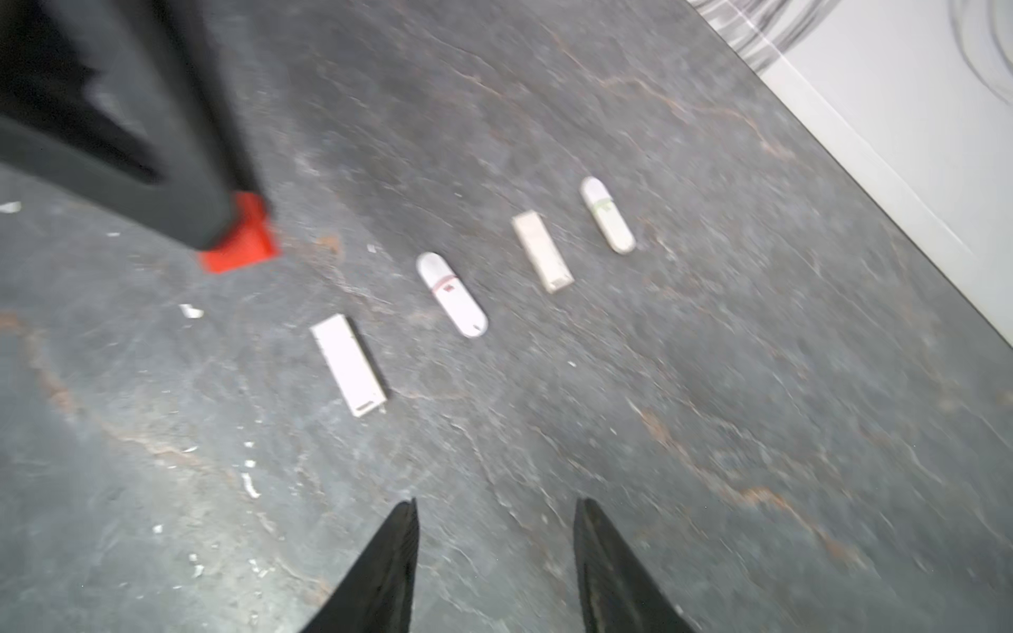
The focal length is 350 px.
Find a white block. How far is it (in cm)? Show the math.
Location: (364, 396)
Endpoints: (325, 319), (370, 409)
Size in the image = sqrt((370 - 325)^2 + (409 - 319)^2) = 101 px
True size: about 5.6 cm
Distance from the camera = focal length * true size / size in the image = 350 * 5.6 / 101 = 19.4 cm
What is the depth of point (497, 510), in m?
0.202
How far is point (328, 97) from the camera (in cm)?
26.1
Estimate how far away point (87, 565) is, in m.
0.164
